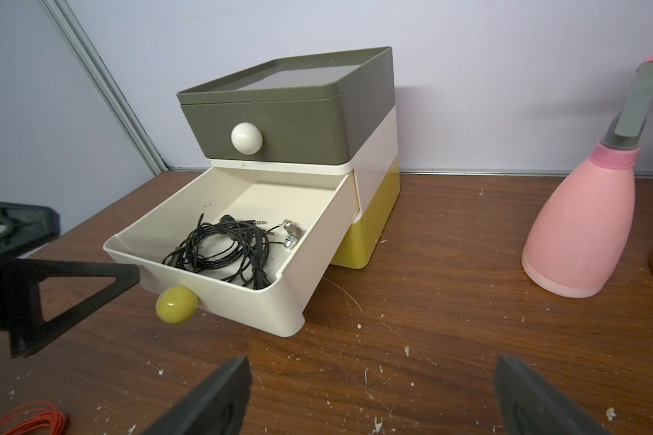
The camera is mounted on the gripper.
### What's the along-axis gap between the gripper tips and the pink bottle at pixel 574,247? [centimeters] Roughly is fine. Answer in a sentence.
The approach-axis offset between the TCP and the pink bottle at pixel 574,247 is 16 cm.

### side-to-side offset of the white knob at pixel 245,134 from fingertips
[centimeters] Roughly is fine. Answer in a sentence.
The off-center distance of the white knob at pixel 245,134 from the gripper centerline is 12 cm to the left.

### What is the remaining forward travel for the fingers to reach the drawer at pixel 314,199? [centimeters] Roughly is fine. Answer in a sentence.
Only counting the approach direction, the drawer at pixel 314,199 is forward of the fingertip plane by 26 cm.

### How far do I shift left or right to line up with the pink bottle at pixel 574,247? [centimeters] Roughly is fine. Answer in a sentence.
The left/right gap between the gripper fingers and the pink bottle at pixel 574,247 measures 21 cm to the right.

### Is the drawer at pixel 314,199 leftwards compared to the claw? (yes/no)
yes

